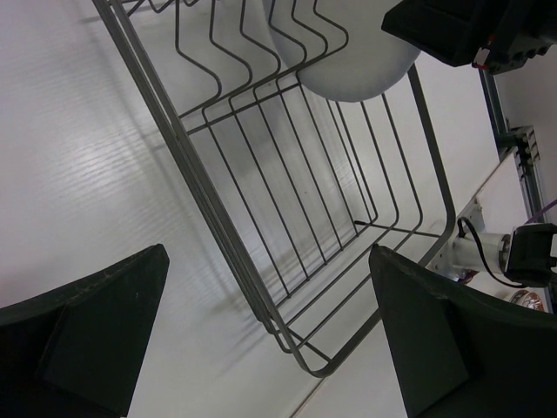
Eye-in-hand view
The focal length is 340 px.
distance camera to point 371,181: 0.47 m
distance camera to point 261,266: 0.36 m
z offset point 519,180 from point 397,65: 0.52 m
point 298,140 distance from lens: 0.38 m
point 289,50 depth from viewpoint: 0.31 m
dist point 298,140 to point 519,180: 0.66 m
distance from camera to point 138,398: 0.29 m
